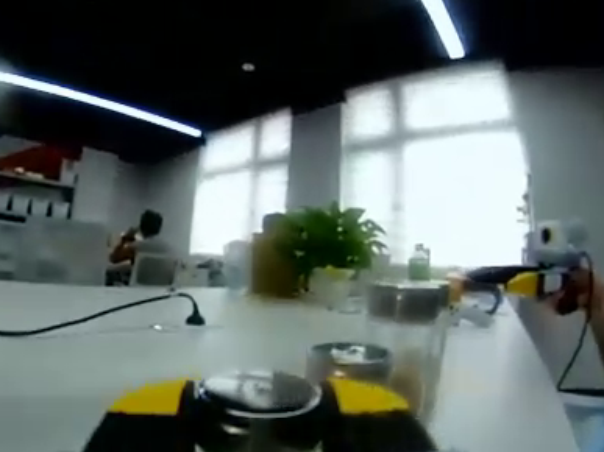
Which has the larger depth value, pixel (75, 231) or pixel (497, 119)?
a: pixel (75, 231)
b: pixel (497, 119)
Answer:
b: pixel (497, 119)
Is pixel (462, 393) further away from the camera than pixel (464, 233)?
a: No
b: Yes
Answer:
a: No
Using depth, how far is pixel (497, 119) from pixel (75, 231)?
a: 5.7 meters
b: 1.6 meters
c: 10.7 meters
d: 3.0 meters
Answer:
d: 3.0 meters
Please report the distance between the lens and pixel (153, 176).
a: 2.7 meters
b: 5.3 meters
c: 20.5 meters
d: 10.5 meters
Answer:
b: 5.3 meters
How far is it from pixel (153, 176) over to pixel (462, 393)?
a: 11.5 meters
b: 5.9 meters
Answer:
b: 5.9 meters
